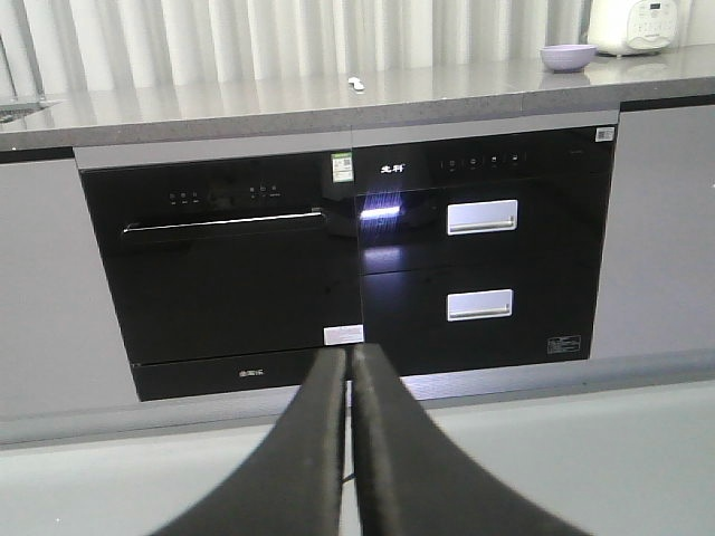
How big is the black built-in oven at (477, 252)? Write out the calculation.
Actual span ≈ 58.5 cm
Edges: (360, 263), (603, 241)
Span in the image = √((603 - 360)² + (263 - 241)²) = 244 px
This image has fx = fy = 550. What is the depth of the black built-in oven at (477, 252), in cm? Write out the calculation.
Distance from the camera = focal length × actual span / span in the image = 550 × 58.5 / 244 = 131.9 cm
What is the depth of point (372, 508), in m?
0.09
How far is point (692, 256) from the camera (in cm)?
136.9
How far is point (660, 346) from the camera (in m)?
1.48
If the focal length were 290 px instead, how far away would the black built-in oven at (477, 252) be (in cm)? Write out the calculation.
Distance from the camera = focal length × actual span / span in the image = 290 × 58.5 / 244 = 69.5 cm
